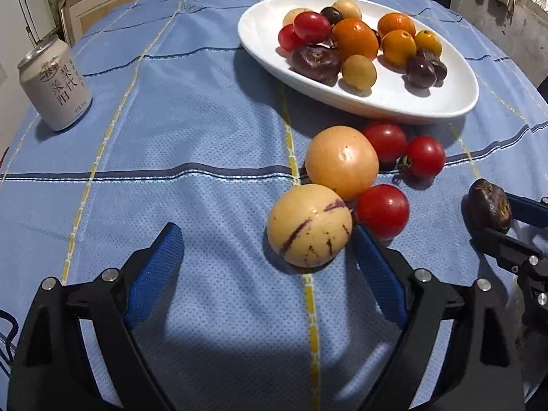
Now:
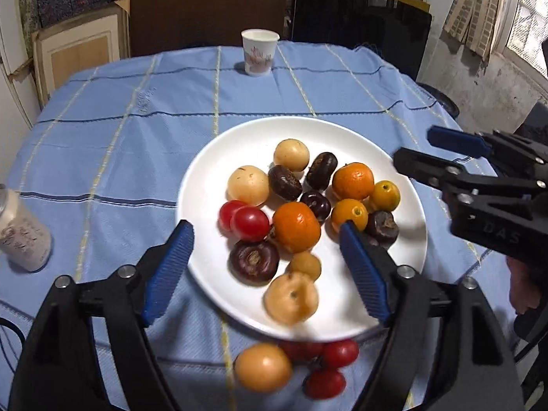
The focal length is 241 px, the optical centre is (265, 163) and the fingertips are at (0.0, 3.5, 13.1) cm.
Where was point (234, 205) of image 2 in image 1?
[293, 20]
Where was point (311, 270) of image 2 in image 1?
[368, 72]
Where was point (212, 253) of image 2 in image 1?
[273, 61]
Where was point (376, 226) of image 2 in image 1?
[425, 57]
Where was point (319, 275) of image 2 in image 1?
[374, 81]
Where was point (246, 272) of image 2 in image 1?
[309, 64]
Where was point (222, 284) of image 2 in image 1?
[289, 73]
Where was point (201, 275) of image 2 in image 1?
[268, 66]
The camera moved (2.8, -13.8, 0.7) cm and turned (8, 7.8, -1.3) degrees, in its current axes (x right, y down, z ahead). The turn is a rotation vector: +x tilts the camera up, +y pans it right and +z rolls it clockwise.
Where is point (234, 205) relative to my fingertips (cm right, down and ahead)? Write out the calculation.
Same point in image 1: (293, 20)
Lens distortion: too large to triangulate
Depth ≈ 21.1 cm
Right of the camera = (x - centre x) * depth / focal length = (234 - 265) * 21.1 / 241 = -2.7 cm
Down from the camera = (y - centre y) * depth / focal length = (205 - 163) * 21.1 / 241 = 3.7 cm
From the fingertips = (right, down, depth) - fingertips = (-2.7, 3.7, 21.1) - (0.0, 3.5, 13.1) = (-2.7, 0.2, 8.0) cm
If I closed now, would that point be between the fingertips? no
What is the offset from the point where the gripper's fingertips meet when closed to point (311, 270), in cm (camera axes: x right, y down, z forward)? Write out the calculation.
Same point in image 1: (368, 72)
Lens distortion: too large to triangulate
Depth ≈ 17.8 cm
Right of the camera ≈ 3.7 cm
Down from the camera ≈ 8.7 cm
From the fingertips = (right, down, depth) - fingertips = (3.7, 8.7, 17.8) - (0.0, 3.5, 13.1) = (3.7, 5.2, 4.7) cm
If I closed now, would that point be between the fingertips? no
